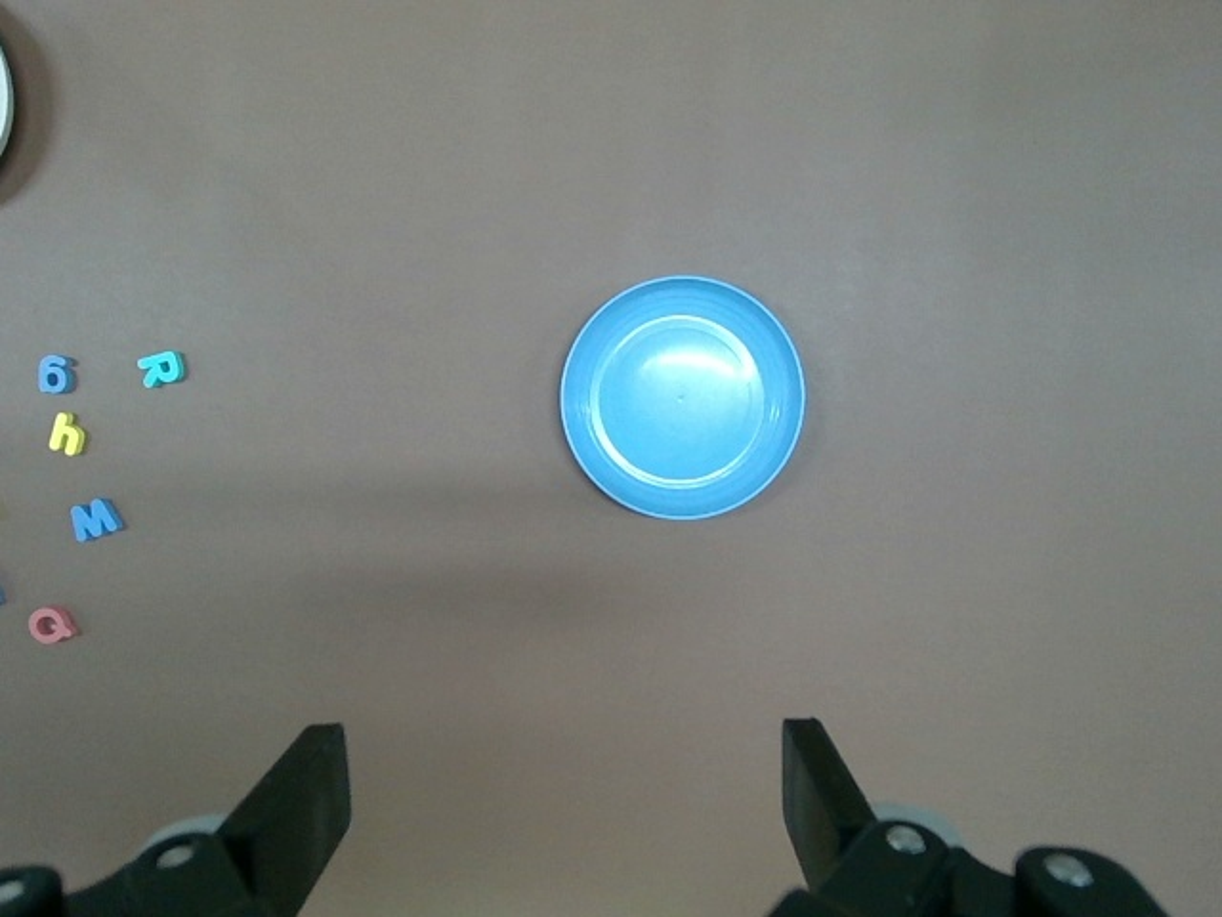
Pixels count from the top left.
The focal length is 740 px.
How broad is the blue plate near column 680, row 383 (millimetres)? The blue plate near column 680, row 383: about 198 millimetres.
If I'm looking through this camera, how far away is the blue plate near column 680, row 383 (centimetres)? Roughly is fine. Looks like 62 centimetres.
